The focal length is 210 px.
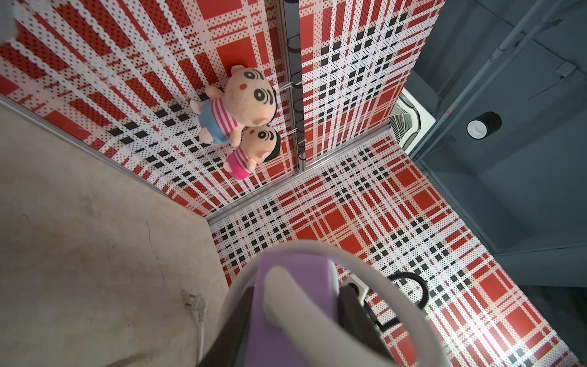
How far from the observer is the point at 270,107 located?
1.404ft

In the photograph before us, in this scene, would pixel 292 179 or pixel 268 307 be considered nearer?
pixel 268 307

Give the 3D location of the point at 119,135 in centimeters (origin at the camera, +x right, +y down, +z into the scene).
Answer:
(-40.2, -9.7, 46.7)

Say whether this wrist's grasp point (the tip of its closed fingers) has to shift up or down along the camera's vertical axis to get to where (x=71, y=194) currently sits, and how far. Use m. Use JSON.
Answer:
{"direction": "up", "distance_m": 0.031}

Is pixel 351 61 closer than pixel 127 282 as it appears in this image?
No

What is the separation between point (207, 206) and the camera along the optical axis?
833 millimetres

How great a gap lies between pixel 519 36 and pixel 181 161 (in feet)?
7.512

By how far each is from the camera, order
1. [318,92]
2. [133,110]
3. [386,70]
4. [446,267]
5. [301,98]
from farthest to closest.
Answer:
[446,267], [386,70], [318,92], [301,98], [133,110]

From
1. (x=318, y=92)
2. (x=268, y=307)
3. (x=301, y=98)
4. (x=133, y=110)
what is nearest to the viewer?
(x=268, y=307)

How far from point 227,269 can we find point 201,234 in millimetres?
207

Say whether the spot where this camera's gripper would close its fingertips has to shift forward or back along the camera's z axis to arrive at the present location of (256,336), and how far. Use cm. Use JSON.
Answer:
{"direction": "back", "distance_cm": 2.6}

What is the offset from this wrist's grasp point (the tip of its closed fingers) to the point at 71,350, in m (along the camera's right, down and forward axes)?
(-0.259, 0.131, 0.141)

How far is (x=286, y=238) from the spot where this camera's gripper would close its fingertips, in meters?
0.797

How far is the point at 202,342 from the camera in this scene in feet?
1.488

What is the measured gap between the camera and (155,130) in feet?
1.626

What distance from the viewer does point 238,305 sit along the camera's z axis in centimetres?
8.1

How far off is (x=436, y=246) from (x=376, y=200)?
0.278 metres

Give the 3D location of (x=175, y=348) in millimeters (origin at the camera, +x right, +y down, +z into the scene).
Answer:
(-224, 287, 378)

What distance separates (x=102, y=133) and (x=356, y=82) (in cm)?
68.6

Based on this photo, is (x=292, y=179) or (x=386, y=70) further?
(x=292, y=179)

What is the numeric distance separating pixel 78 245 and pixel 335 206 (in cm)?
78.4

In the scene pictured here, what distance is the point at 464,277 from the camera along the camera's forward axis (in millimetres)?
776

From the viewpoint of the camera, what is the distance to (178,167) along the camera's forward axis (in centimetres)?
62.3

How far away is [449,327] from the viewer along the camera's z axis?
0.721 meters

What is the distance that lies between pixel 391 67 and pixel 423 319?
2.631ft

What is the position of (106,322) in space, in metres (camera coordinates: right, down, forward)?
(-0.264, 0.184, 0.285)

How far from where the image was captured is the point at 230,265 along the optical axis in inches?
33.30
